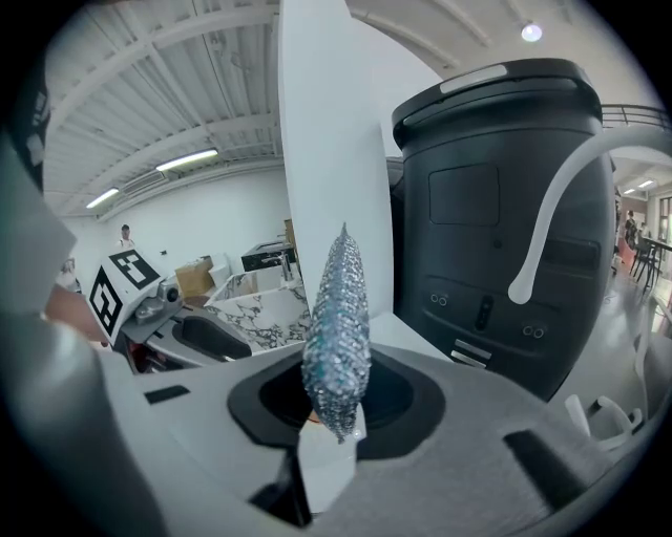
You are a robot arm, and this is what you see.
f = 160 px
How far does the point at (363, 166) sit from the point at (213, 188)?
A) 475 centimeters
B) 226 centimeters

A

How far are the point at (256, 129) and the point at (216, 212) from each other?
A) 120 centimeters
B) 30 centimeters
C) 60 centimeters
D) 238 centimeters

D

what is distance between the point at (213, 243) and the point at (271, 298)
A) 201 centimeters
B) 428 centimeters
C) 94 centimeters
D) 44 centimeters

B

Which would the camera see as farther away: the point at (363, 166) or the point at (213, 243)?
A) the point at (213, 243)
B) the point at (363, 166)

A

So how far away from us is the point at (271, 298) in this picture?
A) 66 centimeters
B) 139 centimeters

A

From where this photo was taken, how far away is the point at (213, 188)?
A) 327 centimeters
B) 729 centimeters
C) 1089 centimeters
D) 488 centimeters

A

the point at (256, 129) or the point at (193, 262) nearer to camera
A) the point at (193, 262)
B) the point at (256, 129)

B

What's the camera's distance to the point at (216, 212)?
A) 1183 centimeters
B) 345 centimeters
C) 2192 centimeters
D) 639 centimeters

B

